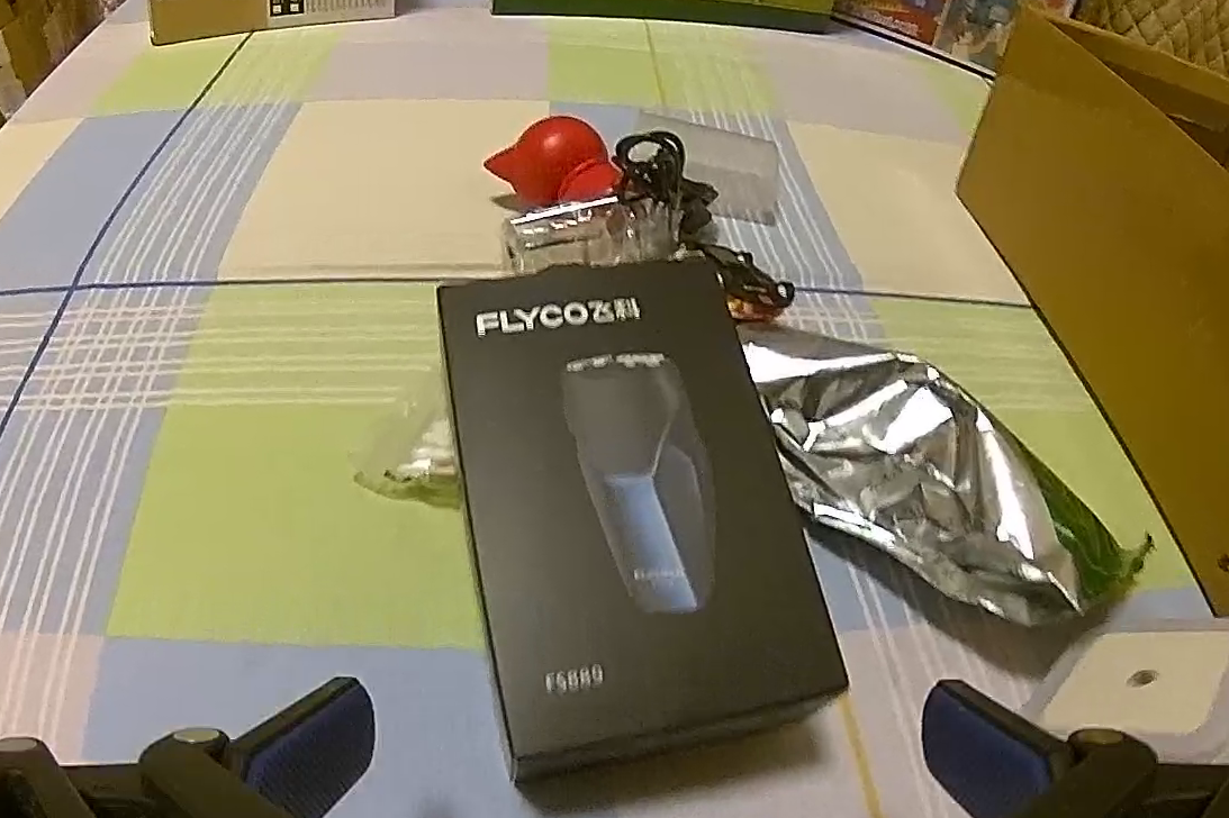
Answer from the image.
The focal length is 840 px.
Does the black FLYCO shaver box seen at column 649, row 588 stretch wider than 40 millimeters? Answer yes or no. yes
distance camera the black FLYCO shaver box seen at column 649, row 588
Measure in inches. 7.4 inches from the camera.
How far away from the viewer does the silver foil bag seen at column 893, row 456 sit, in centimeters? It's roughly 26.3 centimeters from the lens.
